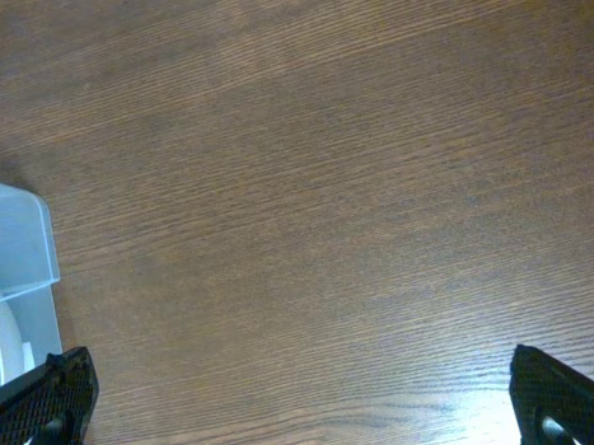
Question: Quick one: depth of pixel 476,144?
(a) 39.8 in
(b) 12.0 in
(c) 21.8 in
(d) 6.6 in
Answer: b

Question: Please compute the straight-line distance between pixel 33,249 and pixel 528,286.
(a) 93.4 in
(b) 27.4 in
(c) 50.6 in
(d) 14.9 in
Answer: d

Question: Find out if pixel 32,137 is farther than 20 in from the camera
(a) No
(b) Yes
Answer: a

